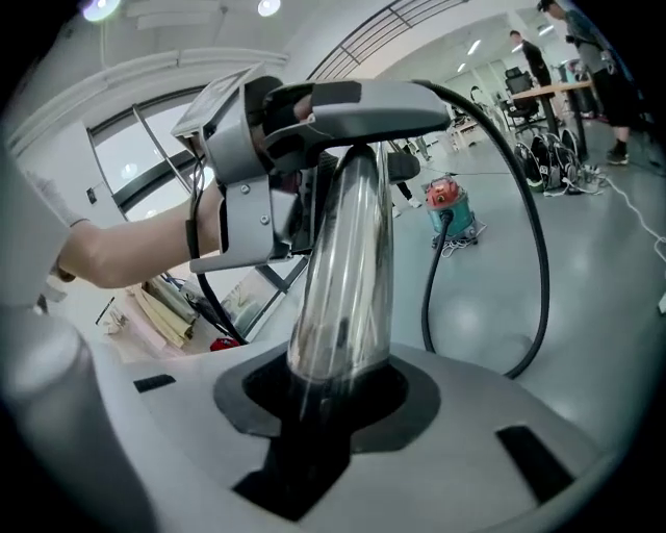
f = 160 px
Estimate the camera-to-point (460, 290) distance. 75 cm
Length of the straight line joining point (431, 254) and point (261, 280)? 217 cm
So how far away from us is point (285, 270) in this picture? 254 cm
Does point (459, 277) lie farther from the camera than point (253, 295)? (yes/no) no
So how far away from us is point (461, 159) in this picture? 202 cm
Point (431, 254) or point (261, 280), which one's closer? point (431, 254)
